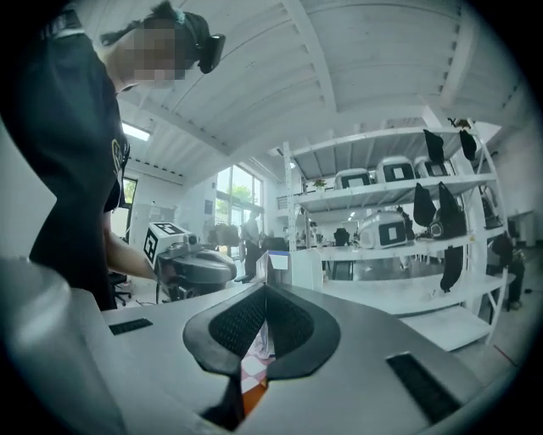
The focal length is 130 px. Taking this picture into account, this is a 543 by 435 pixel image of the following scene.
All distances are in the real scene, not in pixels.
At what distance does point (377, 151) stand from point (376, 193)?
0.515 meters

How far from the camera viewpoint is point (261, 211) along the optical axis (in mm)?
6975

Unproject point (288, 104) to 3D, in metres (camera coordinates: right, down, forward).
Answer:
(0.244, -1.543, 1.410)

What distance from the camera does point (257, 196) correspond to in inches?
272.70

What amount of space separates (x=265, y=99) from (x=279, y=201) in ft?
20.481

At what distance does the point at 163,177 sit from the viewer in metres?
2.589

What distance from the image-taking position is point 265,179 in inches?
289.09

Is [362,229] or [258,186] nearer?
[362,229]

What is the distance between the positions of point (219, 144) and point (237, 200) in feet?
11.753

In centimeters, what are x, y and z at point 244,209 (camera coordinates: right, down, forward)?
(-120.0, -39.9, 596.4)

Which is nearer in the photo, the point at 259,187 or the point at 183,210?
the point at 183,210

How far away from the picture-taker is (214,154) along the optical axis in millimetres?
2432

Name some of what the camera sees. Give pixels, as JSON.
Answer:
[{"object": "package", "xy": [277, 266]}]

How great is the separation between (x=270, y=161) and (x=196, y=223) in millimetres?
4541

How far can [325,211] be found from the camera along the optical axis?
4.580 ft

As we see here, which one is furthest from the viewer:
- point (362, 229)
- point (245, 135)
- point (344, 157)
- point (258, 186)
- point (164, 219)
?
point (258, 186)

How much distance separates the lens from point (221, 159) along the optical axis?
2393mm

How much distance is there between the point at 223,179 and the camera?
16.213ft
